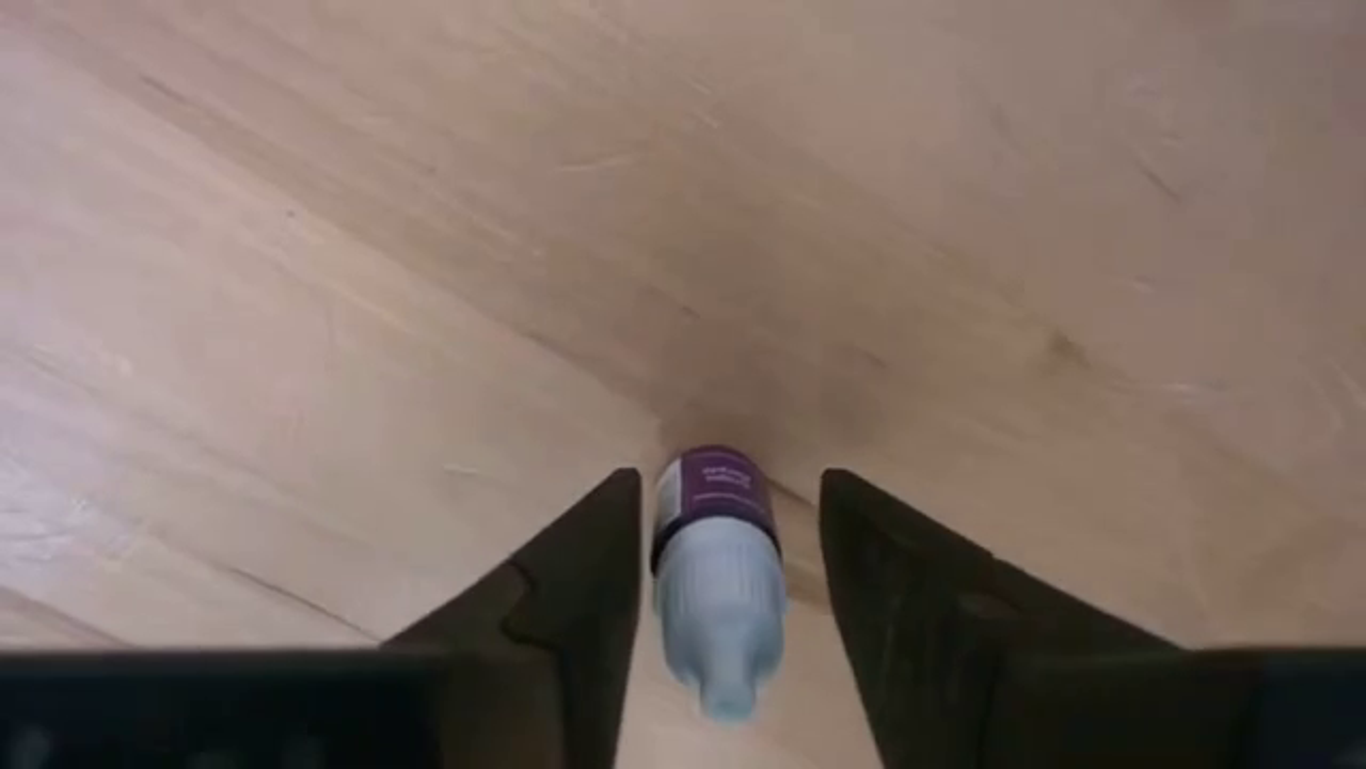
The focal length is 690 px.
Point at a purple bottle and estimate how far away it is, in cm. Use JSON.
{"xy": [716, 560], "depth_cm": 8.5}
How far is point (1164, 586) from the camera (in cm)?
12.2
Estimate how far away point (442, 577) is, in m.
0.121
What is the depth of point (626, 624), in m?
0.080
